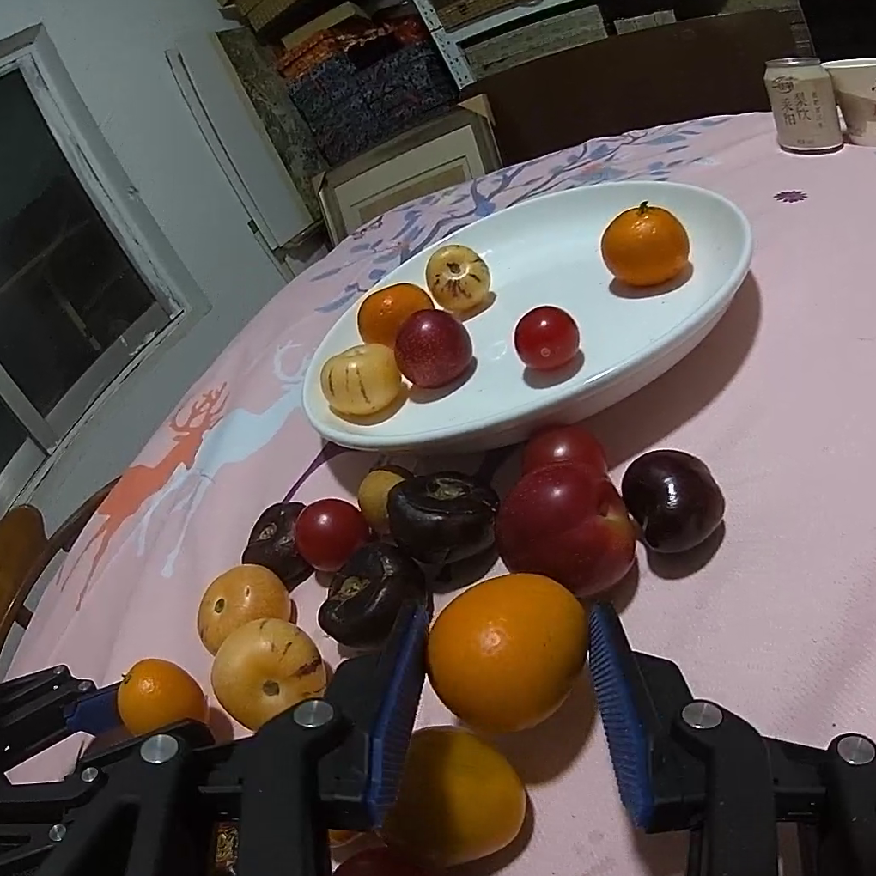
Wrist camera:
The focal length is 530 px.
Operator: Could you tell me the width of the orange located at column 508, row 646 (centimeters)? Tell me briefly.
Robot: Maybe 3.4cm.
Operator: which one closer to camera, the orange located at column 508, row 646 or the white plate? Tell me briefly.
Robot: The nearer one is the orange.
